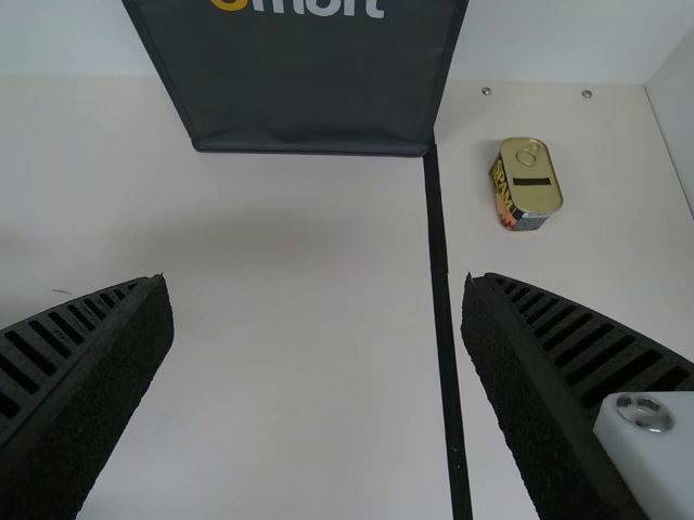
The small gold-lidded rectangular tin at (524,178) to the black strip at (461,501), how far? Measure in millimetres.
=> approx 331 mm
